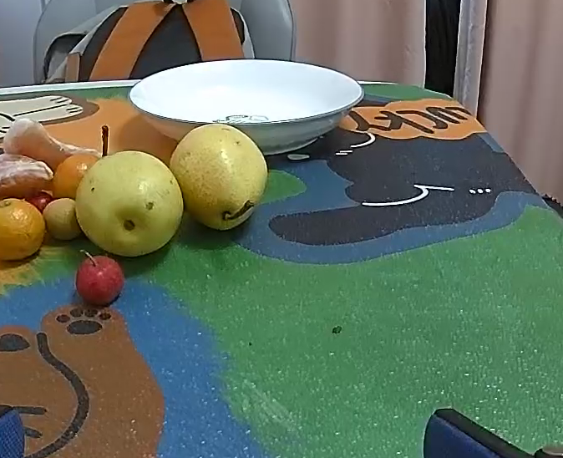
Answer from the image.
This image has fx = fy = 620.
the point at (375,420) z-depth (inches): 9.9
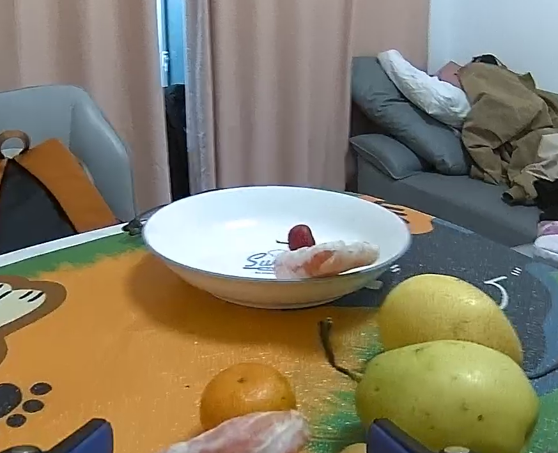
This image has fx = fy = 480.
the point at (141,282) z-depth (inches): 14.1
